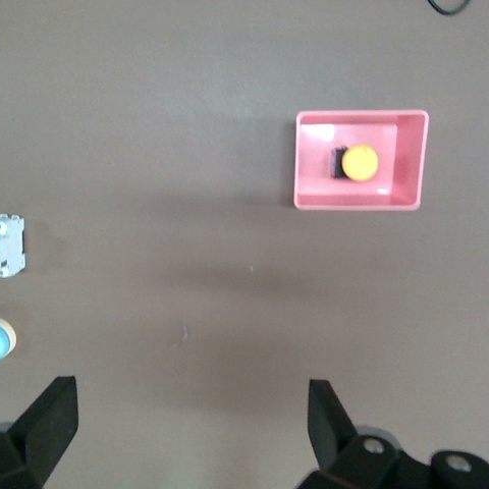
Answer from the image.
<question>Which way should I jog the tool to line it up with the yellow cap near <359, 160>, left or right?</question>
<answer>right</answer>
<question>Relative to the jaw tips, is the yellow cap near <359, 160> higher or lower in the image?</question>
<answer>higher</answer>
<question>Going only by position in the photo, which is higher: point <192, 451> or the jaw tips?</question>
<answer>the jaw tips</answer>
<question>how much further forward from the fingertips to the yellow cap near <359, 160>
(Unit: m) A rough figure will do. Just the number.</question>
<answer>0.29</answer>
